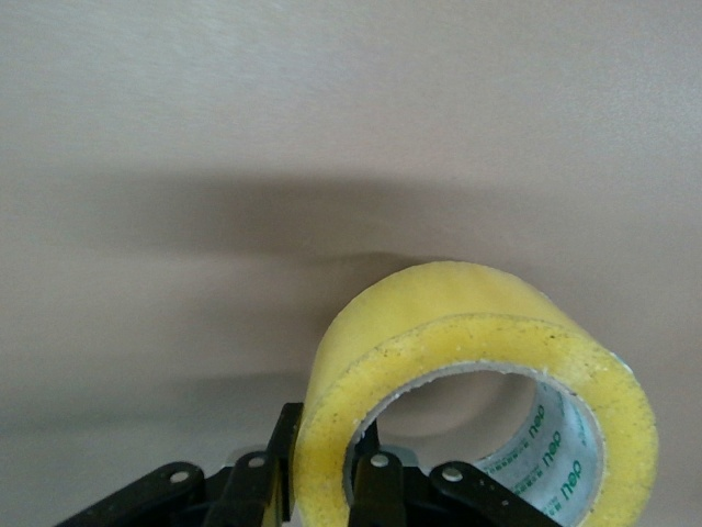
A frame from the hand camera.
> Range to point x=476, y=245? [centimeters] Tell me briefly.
The camera's distance to point x=476, y=245 comes out to 18.4 cm.
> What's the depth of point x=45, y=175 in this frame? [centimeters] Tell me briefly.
Point x=45, y=175 is at a depth of 14.5 cm.
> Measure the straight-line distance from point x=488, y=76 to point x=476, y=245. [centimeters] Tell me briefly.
The Euclidean distance from point x=488, y=76 to point x=476, y=245 measures 6.7 cm.
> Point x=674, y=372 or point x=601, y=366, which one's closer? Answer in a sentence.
From the camera's viewpoint, the closer of point x=601, y=366 and point x=674, y=372 is point x=601, y=366.
